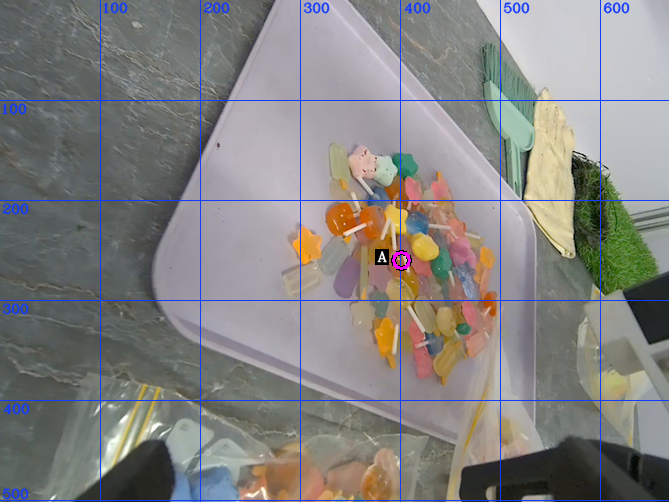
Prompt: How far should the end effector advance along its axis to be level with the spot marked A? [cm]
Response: approx. 18.8 centimeters

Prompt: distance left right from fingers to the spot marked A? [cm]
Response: 3.6 centimeters to the right

